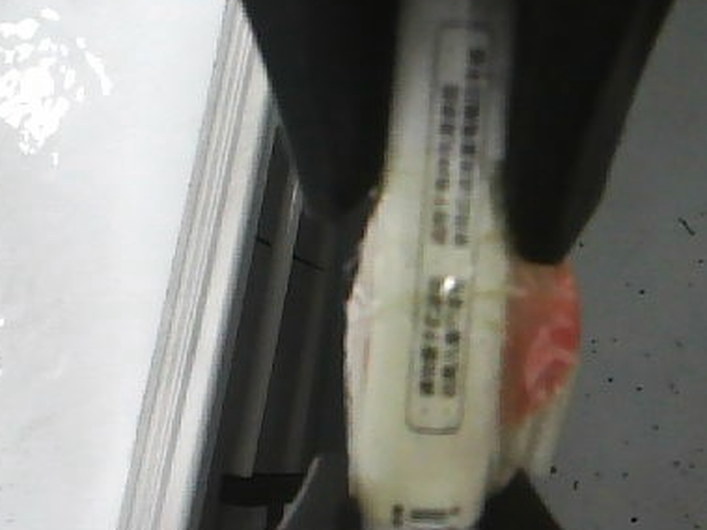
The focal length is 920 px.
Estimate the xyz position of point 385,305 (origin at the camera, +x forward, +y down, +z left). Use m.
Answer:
(0.101, 0.004, -0.003)

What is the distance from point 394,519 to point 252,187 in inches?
8.12

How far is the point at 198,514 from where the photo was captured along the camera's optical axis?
0.940ft

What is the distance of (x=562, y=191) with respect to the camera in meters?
0.092

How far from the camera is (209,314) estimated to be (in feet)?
0.941

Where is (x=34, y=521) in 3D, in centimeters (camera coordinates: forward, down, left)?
(26.4, 7.1, 8.8)

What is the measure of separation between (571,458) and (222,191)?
2.736ft

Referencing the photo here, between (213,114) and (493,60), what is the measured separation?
0.681ft

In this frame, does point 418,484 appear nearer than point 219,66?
Yes

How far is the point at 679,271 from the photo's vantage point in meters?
1.038

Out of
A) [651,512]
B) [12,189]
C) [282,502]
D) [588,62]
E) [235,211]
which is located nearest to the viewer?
[588,62]

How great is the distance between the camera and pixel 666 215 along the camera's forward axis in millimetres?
1058

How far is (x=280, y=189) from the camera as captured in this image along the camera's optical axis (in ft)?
1.353

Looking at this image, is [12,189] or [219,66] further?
[219,66]

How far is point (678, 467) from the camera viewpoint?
991 millimetres

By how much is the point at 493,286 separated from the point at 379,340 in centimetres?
1.4

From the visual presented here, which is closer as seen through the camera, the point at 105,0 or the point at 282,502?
the point at 105,0

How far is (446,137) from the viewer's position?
0.323ft

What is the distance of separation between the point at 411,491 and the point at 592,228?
102.7cm

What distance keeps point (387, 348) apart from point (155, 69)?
0.687 ft

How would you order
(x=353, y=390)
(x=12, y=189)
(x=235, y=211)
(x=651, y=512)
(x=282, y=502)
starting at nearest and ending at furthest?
(x=353, y=390)
(x=12, y=189)
(x=235, y=211)
(x=282, y=502)
(x=651, y=512)

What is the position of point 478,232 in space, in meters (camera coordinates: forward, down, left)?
(0.099, -0.004, -0.014)

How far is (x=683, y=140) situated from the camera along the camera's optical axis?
1.073 m
